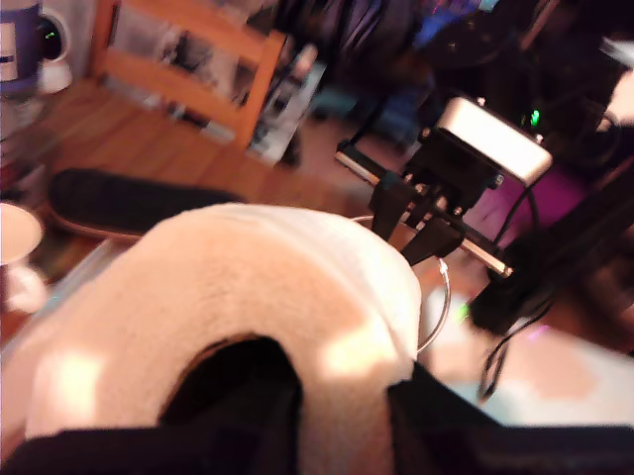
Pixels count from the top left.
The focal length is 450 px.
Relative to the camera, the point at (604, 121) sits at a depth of 38 centimeters.
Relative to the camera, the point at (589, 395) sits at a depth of 66 centimeters.
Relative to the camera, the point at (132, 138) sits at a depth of 71 centimeters.
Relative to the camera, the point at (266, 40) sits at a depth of 79 centimeters.
